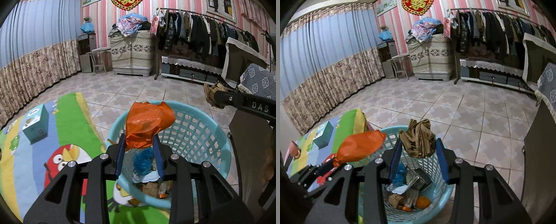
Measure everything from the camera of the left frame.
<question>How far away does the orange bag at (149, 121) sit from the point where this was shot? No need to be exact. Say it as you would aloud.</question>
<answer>Eleven centimetres</answer>
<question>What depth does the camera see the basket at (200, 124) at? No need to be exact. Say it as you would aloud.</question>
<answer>Twenty-five centimetres</answer>
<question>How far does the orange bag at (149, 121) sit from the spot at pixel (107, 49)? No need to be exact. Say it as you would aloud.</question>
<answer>Two hundred thirty-eight centimetres</answer>
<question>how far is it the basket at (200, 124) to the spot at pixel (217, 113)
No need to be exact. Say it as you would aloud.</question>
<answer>One hundred eleven centimetres</answer>
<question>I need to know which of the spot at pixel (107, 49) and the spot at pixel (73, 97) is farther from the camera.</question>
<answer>The spot at pixel (107, 49)</answer>
